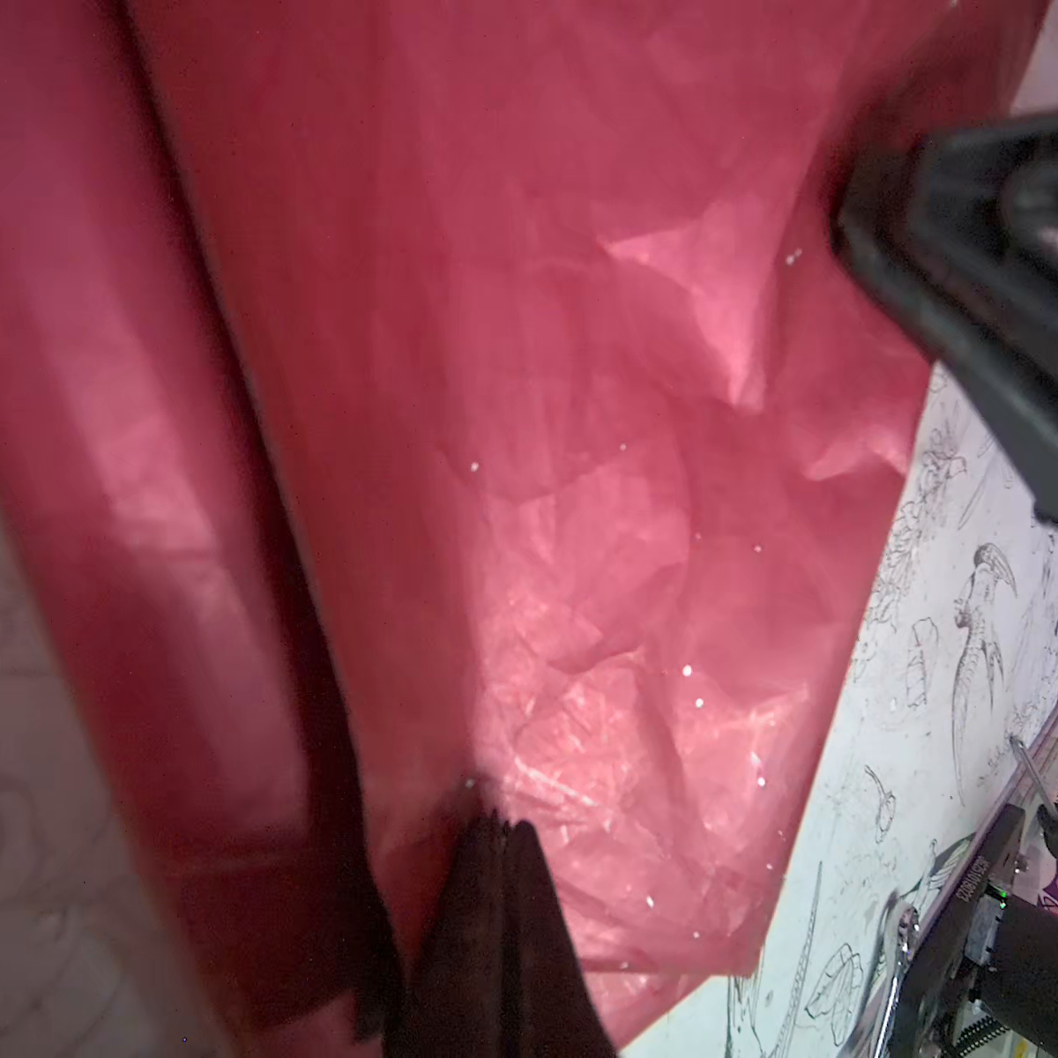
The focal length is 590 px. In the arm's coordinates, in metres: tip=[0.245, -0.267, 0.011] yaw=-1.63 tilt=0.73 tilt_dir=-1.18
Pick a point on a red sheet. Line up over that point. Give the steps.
Red sheet: pixel (589, 391)
Where the gripper would land: (477, 844)
Error right in the picture: about 0.014 m
Error up in the picture: about 0.068 m
Picture right, in the arm's axes = (cos(yaw), sin(yaw)) = (cos(-1.63), sin(-1.63)) = (-0.059, -0.998)
Picture up, in the arm's axes = (-sin(yaw), cos(yaw)) = (0.998, -0.059)
Move = error right * picture right + error up * picture up = 0.014 * (-0.059, -0.998) + 0.068 * (0.998, -0.059) = (0.067, -0.018) m
New position = tip + move = (0.245, -0.267) + (0.067, -0.018) = (0.312, -0.285) m
Length of the move = sqrt(0.067^2 + (-0.018)^2) = 0.069 m
Lined up before moving (within 0.02 m)? 0.069 >= 0.02, so no
